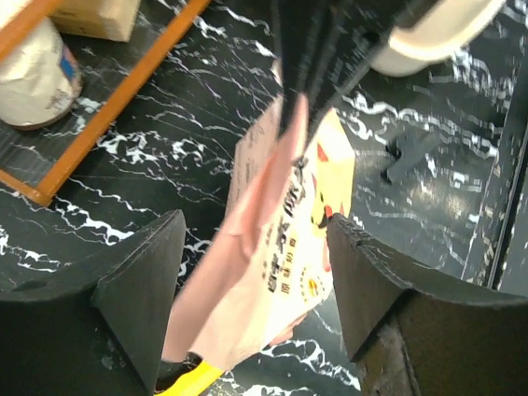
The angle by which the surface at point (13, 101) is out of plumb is 2 degrees.
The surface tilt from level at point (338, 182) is 48 degrees.
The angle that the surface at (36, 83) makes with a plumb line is 5 degrees.
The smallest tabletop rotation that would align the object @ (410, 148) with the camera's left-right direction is 40 degrees.
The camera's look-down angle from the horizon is 74 degrees.
